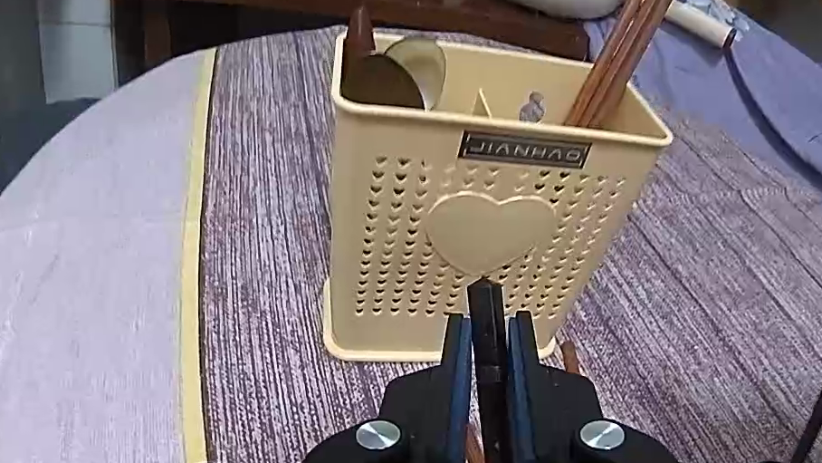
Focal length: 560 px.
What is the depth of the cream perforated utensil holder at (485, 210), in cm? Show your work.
Actual size ≈ 13.2 cm
Edge pixels: (330, 198), (630, 209)
Apparent size = √((630 − 330)² + (209 − 198)²) = 300 px
Depth = focal length × actual size ÷ apparent size = 560 × 13.2 ÷ 300 = 24.6 cm
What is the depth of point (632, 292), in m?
0.379
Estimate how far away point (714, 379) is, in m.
0.327
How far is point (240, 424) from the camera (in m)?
0.230
